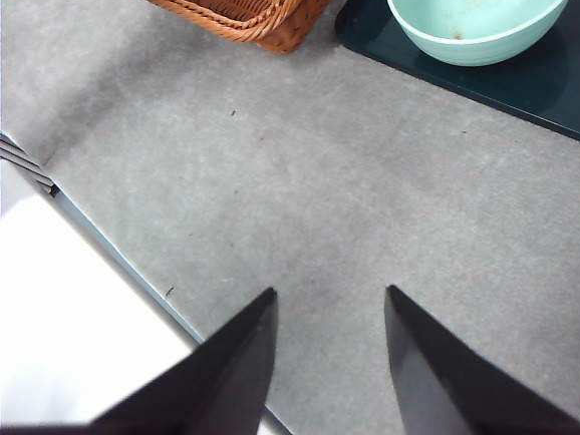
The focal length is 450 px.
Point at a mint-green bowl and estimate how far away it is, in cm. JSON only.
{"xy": [472, 9], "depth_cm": 34.5}
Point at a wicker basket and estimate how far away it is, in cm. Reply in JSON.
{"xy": [244, 6], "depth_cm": 42.9}
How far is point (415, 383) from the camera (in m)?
0.092
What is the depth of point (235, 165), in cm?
37.3
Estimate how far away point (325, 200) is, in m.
0.332
